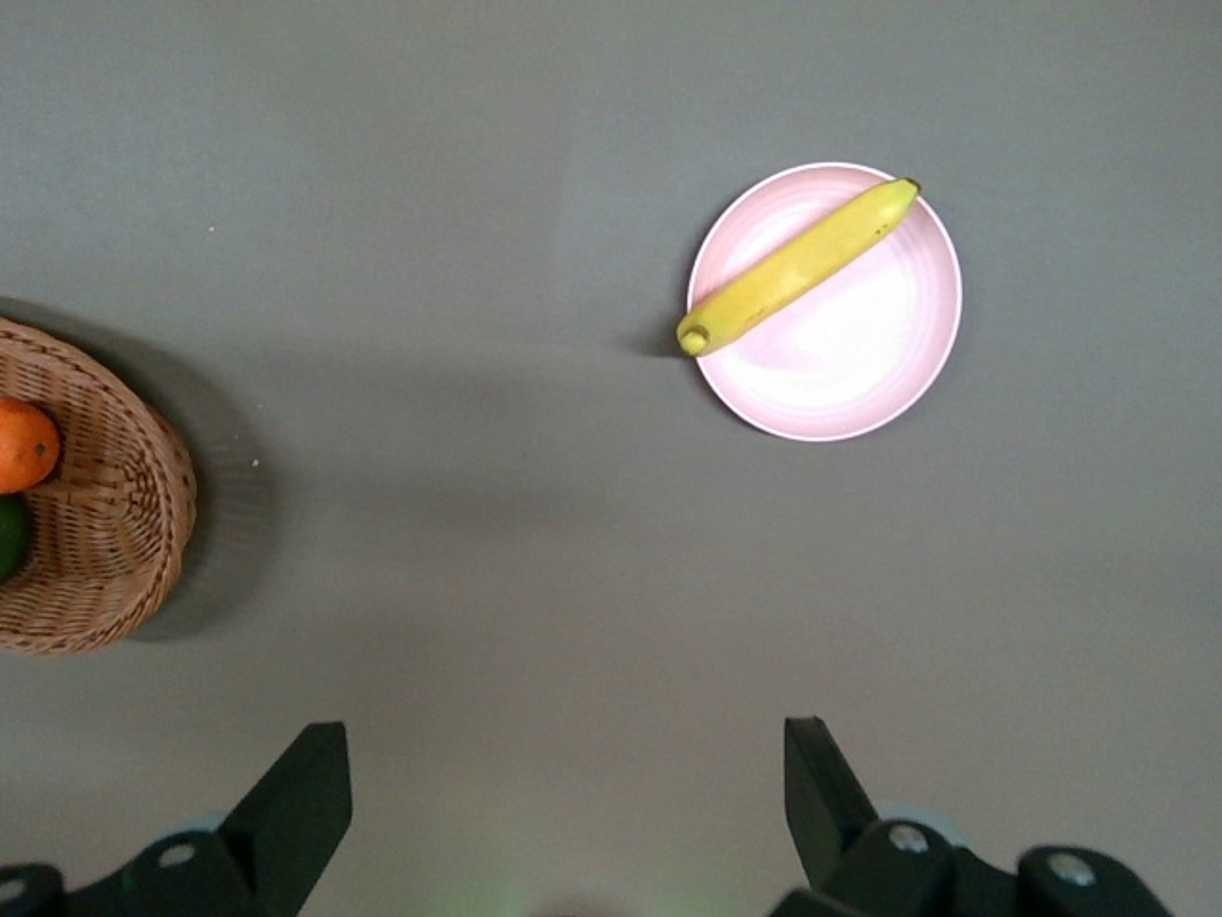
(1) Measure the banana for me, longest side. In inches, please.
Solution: It comes to about 7.5 inches.
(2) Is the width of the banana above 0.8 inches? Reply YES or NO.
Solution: YES.
